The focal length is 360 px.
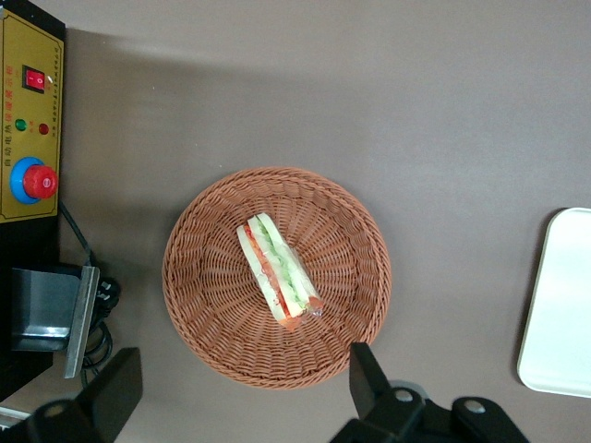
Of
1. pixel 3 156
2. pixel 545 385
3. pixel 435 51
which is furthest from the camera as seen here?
pixel 545 385

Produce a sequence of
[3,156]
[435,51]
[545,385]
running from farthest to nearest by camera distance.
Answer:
[545,385] → [435,51] → [3,156]

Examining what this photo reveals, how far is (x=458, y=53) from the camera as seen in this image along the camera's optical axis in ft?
1.528

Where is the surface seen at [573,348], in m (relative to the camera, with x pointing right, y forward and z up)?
(0.392, 0.506, -0.174)

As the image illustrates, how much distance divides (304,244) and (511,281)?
296 mm

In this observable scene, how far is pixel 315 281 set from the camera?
496 mm

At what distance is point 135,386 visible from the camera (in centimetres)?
13.9

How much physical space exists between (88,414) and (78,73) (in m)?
0.525

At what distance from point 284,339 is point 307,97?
0.339 m

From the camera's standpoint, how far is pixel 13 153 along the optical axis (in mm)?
411

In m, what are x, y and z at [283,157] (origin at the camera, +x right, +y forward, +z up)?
(-0.019, 0.492, 0.095)

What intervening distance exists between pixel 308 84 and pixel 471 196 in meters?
0.268

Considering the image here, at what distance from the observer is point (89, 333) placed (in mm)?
518

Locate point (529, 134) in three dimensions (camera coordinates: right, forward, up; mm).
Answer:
(309, 474, 123)

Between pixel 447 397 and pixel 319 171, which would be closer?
pixel 319 171

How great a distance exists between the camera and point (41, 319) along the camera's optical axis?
482mm

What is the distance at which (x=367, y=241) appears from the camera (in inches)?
17.78

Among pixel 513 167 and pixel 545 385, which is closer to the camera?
pixel 513 167

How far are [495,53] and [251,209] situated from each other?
380 mm

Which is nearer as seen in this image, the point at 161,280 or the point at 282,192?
the point at 282,192

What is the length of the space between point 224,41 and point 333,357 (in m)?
0.451

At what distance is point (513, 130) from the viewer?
475 mm

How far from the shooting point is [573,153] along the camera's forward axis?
47.5cm
